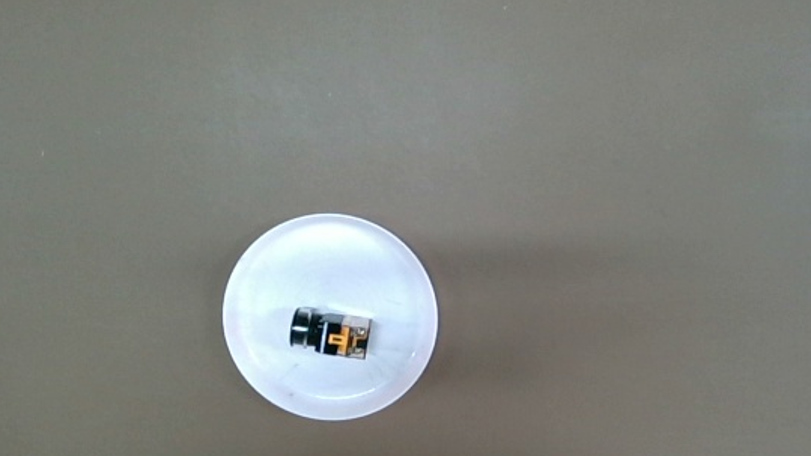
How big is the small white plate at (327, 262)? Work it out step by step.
Physical size ≈ 18.6 cm
Opposite edges: (223, 316), (437, 316)
Size in the image = 437 - 223 = 214 px
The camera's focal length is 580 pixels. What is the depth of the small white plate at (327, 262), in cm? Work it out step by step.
Distance = focal length · physical size / size in the image = 580 · 18.6 / 214 = 50.4 cm
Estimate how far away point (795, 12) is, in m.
0.49
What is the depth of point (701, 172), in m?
0.52
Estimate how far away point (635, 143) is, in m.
0.51
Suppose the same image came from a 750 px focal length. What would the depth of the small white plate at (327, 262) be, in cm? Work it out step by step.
Distance = focal length · physical size / size in the image = 750 · 18.6 / 214 = 65.2 cm
